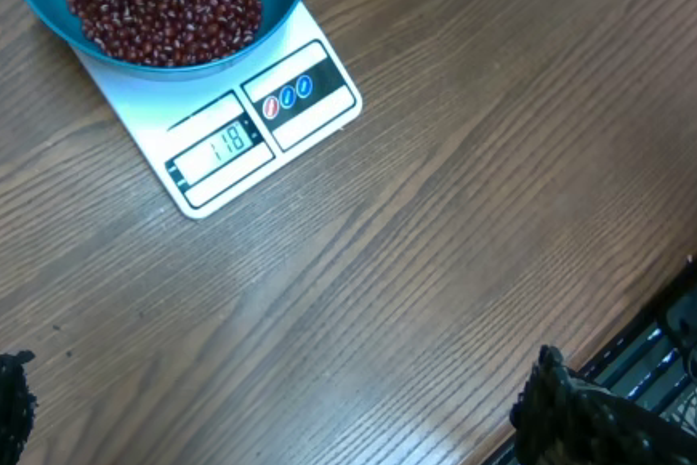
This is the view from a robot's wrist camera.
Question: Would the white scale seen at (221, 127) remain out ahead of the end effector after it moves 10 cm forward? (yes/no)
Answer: Yes

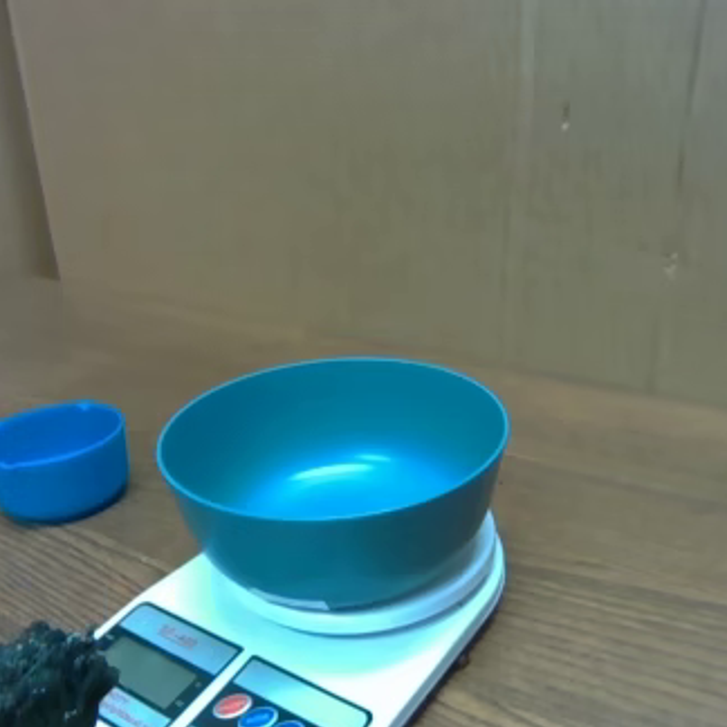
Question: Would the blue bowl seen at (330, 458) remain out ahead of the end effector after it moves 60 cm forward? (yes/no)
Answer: No

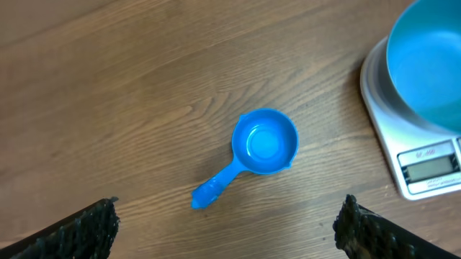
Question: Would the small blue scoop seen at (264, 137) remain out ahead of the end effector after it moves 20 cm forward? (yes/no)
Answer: Yes

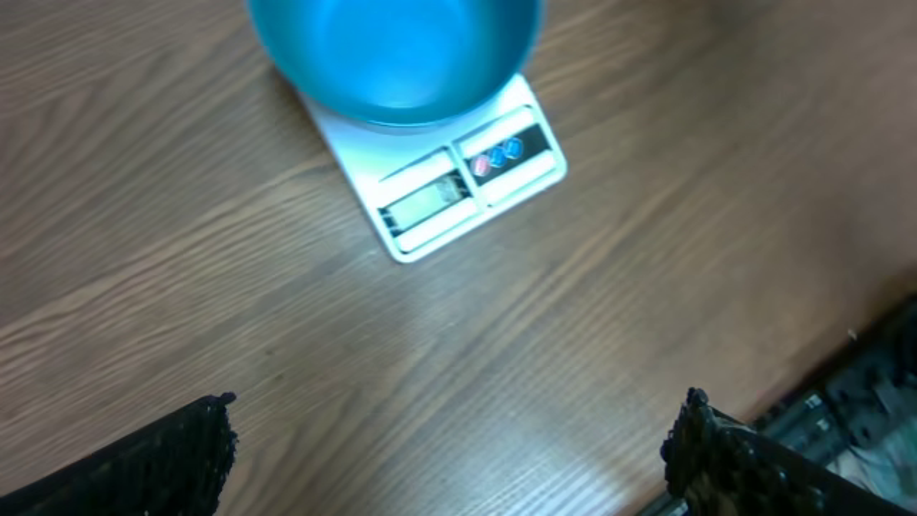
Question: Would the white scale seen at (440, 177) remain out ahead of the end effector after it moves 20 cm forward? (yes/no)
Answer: Yes

